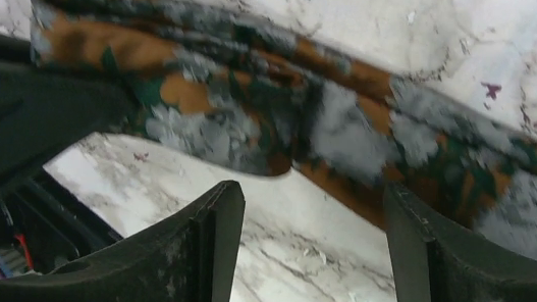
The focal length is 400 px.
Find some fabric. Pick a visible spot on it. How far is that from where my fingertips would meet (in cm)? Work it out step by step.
Where the fingertips would meet: pixel (310, 191), depth ≈ 14.9 cm
Fabric: pixel (233, 90), depth ≈ 14.7 cm
Ahead = object depth − fingertip depth = 14.7 − 14.9 = -0.2 cm
Right of the fingertips ≈ -2.8 cm
Down from the fingertips ≈ -3.7 cm
Distance = √(ahead² + right² + down²) = √((-0.2)² + (-2.8)² + (-3.7)²) = 4.6 cm
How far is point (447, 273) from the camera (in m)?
0.071
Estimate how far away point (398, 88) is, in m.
0.148
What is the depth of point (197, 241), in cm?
9.8
